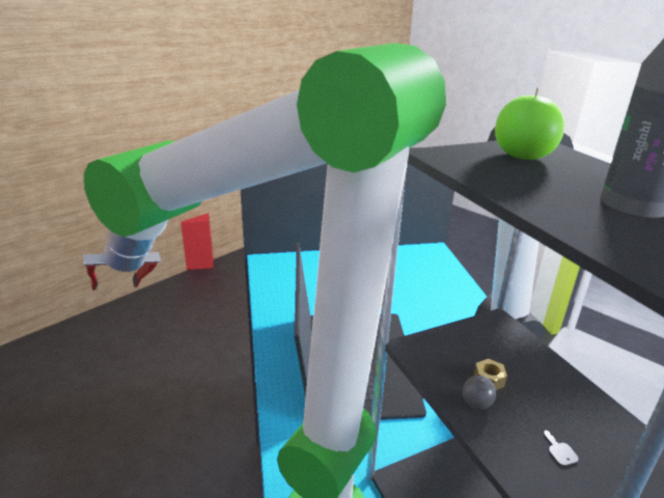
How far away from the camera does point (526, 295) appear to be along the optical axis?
91.5 cm

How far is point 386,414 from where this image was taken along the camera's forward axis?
1012mm

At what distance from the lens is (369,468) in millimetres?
875

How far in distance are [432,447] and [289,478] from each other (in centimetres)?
34.0

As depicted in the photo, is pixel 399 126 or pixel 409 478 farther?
pixel 409 478

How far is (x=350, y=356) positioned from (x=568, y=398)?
31.3cm

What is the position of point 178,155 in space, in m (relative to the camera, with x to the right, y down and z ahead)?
(-0.179, -0.111, 0.597)

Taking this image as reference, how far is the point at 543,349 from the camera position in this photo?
73.6 cm

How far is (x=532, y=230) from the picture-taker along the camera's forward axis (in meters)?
0.424

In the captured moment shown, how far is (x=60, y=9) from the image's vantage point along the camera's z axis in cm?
221.7

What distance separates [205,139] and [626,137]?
436 mm

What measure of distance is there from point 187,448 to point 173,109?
1740 millimetres

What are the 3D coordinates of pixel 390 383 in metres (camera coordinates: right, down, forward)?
(0.132, 0.300, 1.091)

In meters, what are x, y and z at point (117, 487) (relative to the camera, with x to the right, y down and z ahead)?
(-0.770, 0.861, 1.855)

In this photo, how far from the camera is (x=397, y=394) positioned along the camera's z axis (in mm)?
1061

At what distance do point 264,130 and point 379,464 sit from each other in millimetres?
685

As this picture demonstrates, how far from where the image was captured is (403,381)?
1.097m

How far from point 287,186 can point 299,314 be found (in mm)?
648

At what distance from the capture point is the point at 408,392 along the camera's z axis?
106.6cm
